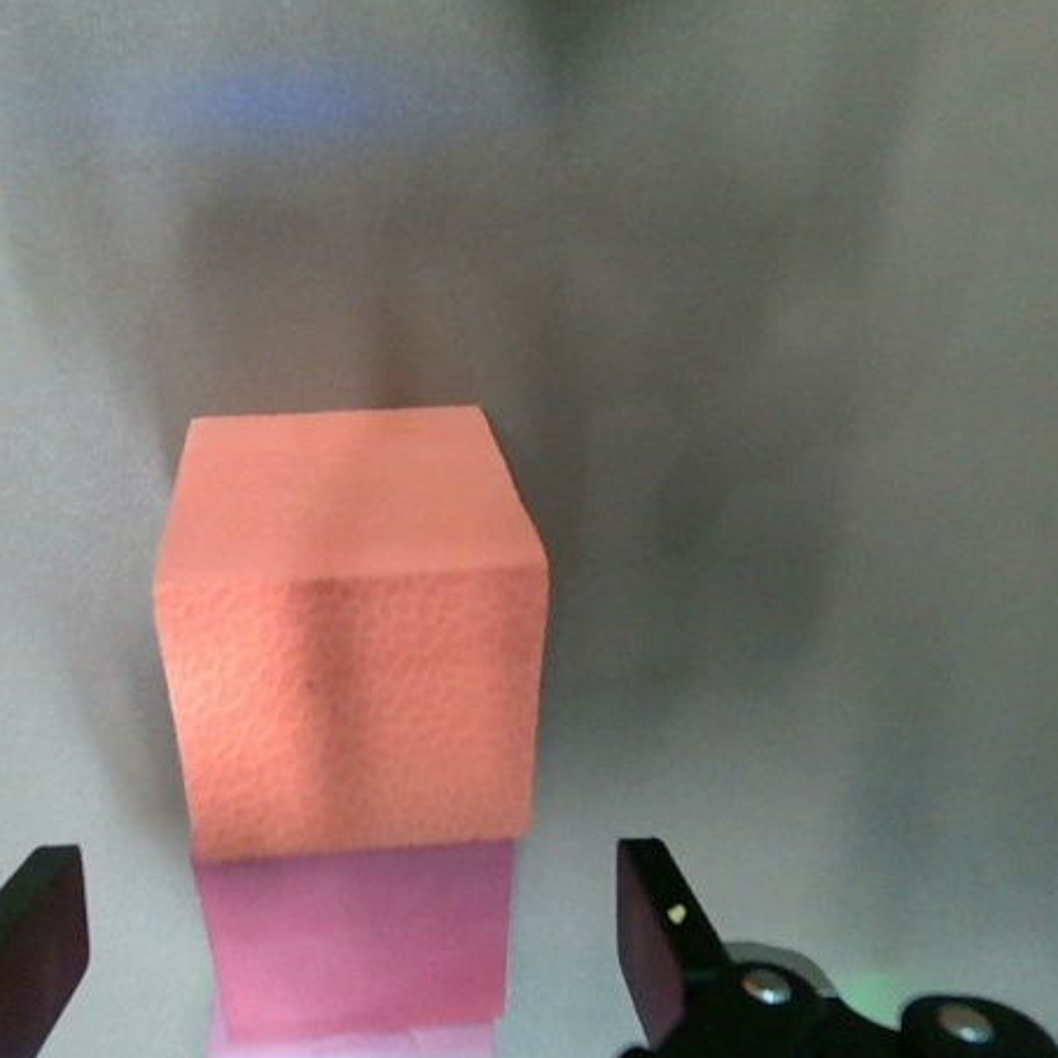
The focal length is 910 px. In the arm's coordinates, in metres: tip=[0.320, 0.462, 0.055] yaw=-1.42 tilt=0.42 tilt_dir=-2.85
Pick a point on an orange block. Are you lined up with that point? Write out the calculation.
Orange block: pixel (353, 568)
Going straight down, the gripper lands at: (354, 853)
Offset right in the image: about 0.003 m
Offset up in the image: about 0.063 m
Image right, in the arm's axes = (cos(yaw), sin(yaw)) = (cos(-1.42), sin(-1.42)) = (0.150, -0.989)
Image up, in the arm's axes = (-sin(yaw), cos(yaw)) = (0.989, 0.150)
Move = offset right * image right + offset up * image up = 0.003 * (0.150, -0.989) + 0.063 * (0.989, 0.150) = (0.063, 0.006) m
New position = tip + move = (0.320, 0.462) + (0.063, 0.006) = (0.383, 0.468) m
Distance to move = sqrt(0.063^2 + 0.006^2) = 0.063 m
Lined up (within 0.02 m)? 0.063 >= 0.02, so no
